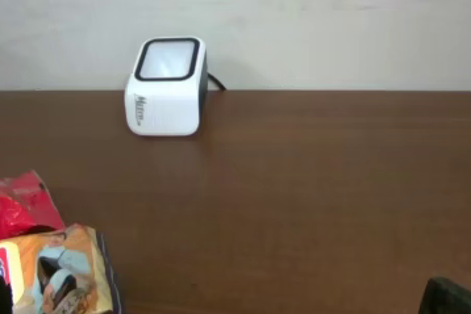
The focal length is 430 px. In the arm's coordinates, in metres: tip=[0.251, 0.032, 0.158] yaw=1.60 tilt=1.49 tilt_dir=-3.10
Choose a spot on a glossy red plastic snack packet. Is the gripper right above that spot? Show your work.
Glossy red plastic snack packet: pixel (1, 209)
Going straight down, the gripper lands: below the picture
Error right in the picture: about -0.175 m
Error up in the picture: about 0.196 m
Picture right, in the arm's axes = (cos(yaw), sin(yaw)) = (cos(1.60), sin(1.60)) = (-0.029, 1.000)
Picture up, in the arm's axes = (-sin(yaw), cos(yaw)) = (-1.000, -0.029)
Move = error right * picture right + error up * picture up = -0.175 * (-0.029, 1.000) + 0.196 * (-1.000, -0.029) = (-0.191, -0.181) m
New position = tip + move = (0.251, 0.032) + (-0.191, -0.181) = (0.060, -0.149) m
Distance to move = sqrt((-0.191)^2 + (-0.181)^2) = 0.263 m
Lined up (within 0.02 m)? 0.263 >= 0.02, so no
